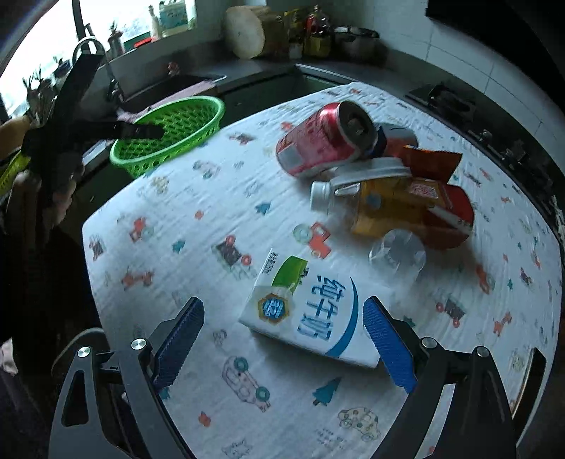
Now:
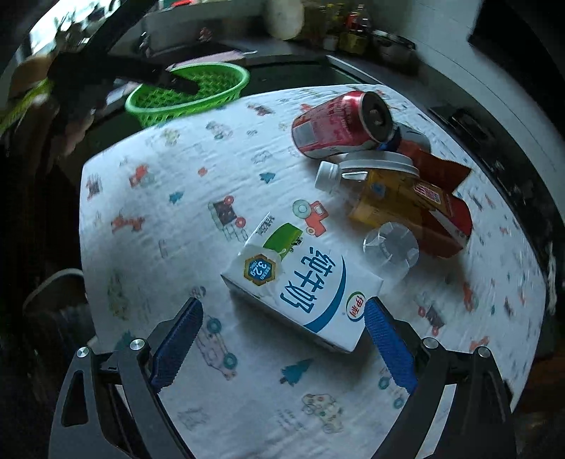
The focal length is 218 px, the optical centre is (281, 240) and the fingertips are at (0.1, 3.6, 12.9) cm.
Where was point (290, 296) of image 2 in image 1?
[307, 328]
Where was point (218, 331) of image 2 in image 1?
[246, 369]
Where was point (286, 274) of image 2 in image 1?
[299, 308]
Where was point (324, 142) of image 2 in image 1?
[311, 162]
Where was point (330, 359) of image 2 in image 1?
[357, 374]
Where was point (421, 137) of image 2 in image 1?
[406, 131]
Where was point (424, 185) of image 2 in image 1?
[418, 183]
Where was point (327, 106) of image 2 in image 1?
[306, 125]
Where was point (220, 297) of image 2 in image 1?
[241, 336]
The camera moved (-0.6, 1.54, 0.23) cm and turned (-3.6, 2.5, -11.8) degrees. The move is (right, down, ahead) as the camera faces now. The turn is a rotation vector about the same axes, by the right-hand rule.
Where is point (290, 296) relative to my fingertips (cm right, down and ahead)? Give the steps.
In image 1: (307, 328)
Lens distortion: too large to triangulate
Depth ≈ 14.2 cm
Right of the camera = (x - centre x) * depth / focal length = (290 - 281) * 14.2 / 218 = 0.6 cm
Down from the camera = (y - centre y) * depth / focal length = (296 - 240) * 14.2 / 218 = 3.6 cm
Offset = (right, down, depth) - fingertips = (0.6, 3.6, 14.2) - (0.1, 3.6, 12.9) = (0.5, 0.0, 1.3) cm
Between the fingers? maybe
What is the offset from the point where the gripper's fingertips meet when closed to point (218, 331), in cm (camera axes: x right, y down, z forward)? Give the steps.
In image 1: (246, 369)
Lens distortion: too large to triangulate
Depth ≈ 16.2 cm
Right of the camera ≈ -5.2 cm
Down from the camera ≈ 7.5 cm
Offset = (right, down, depth) - fingertips = (-5.2, 7.5, 16.2) - (0.1, 3.6, 12.9) = (-5.3, 3.9, 3.3) cm
Between the fingers? no
